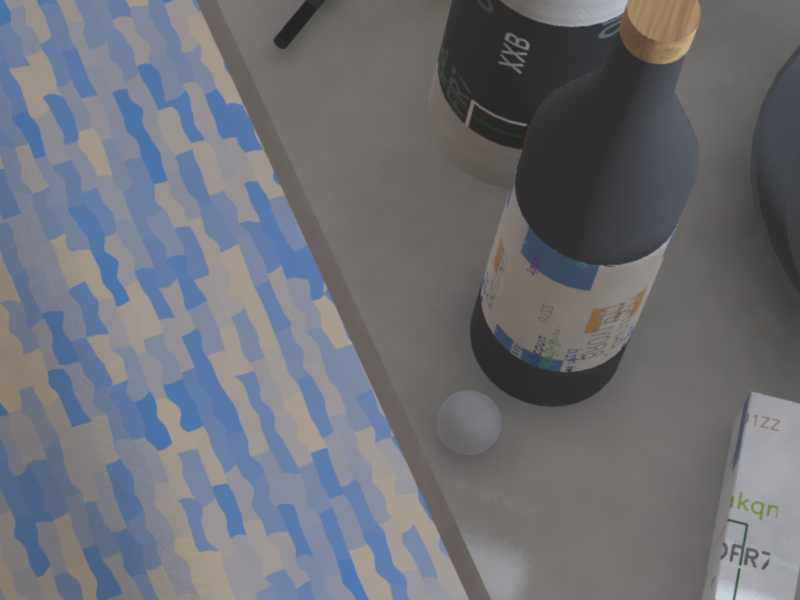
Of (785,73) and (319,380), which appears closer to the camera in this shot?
(785,73)

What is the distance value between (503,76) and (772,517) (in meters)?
0.242

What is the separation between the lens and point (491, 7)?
4.597ft

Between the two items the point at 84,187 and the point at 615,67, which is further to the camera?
the point at 84,187

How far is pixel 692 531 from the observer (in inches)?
57.27

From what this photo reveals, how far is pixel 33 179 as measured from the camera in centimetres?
237.9

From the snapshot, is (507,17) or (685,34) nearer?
(685,34)

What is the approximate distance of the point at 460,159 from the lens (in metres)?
1.522

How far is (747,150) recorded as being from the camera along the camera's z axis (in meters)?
1.553

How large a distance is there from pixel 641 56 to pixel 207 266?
116.0cm

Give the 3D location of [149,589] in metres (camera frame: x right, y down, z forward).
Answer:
(-0.184, 0.212, 2.239)

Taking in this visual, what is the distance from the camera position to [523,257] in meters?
1.369

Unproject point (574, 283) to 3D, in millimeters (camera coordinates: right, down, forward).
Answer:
(78, -7, 1360)

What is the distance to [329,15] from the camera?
1.560 metres

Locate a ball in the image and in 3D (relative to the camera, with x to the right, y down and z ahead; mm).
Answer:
[469,422], at (33, 58, 1434)

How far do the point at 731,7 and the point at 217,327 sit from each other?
2.726 feet

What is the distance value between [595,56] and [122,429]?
946 millimetres

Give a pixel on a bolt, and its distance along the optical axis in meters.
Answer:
(297, 23), 1.544 meters

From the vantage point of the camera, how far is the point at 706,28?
1583mm
